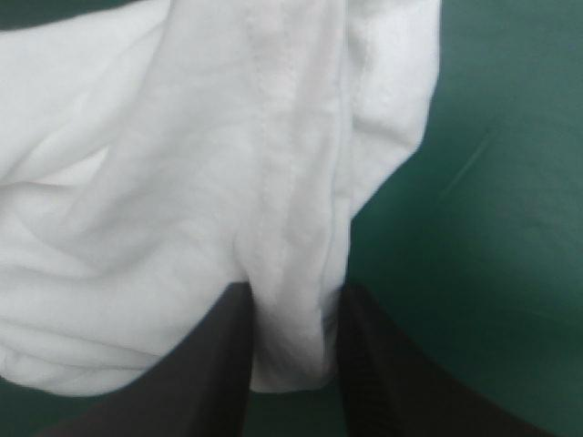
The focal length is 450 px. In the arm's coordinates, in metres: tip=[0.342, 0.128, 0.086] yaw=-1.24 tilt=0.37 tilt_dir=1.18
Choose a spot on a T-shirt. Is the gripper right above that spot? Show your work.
T-shirt: pixel (182, 182)
Going straight down, the gripper lands at: (295, 315)
Offset right in the picture ≈ -0.033 m
Offset up in the picture ≈ 0.034 m
Picture right, in the arm's axes = (cos(yaw), sin(yaw)) = (cos(-1.24), sin(-1.24)) = (0.325, -0.946)
Picture up, in the arm's axes = (-sin(yaw), cos(yaw)) = (0.946, 0.325)
Move = offset right × picture right + offset up × picture up = -0.033 × (0.325, -0.946) + 0.034 × (0.946, 0.325) = (0.021, 0.042) m
New position = tip + move = (0.342, 0.128) + (0.021, 0.042) = (0.363, 0.170) m
Distance to move = √(0.021² + 0.042²) = 0.047 m
Lined up (within 0.02 m)? 0.047 ≥ 0.02, so no
